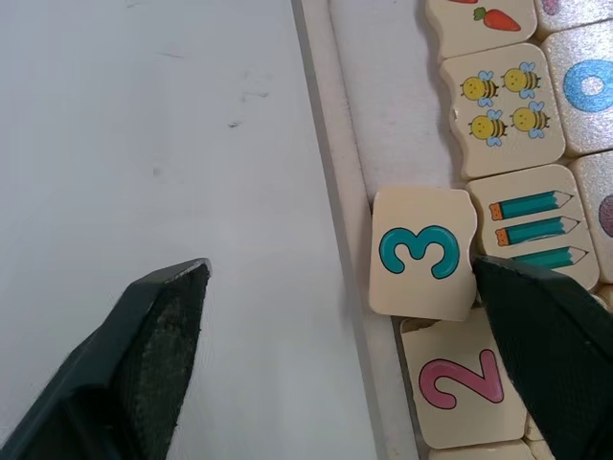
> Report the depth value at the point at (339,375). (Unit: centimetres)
Roughly 11.4 cm from the viewpoint.
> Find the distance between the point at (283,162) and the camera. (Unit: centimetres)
Its depth is about 12.0 cm.
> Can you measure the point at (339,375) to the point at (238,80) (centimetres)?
The distance is about 10.1 cm.
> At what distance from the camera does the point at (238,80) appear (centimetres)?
About 12.4 cm from the camera.
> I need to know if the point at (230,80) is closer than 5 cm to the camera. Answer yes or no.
no
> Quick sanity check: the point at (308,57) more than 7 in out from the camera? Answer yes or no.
no
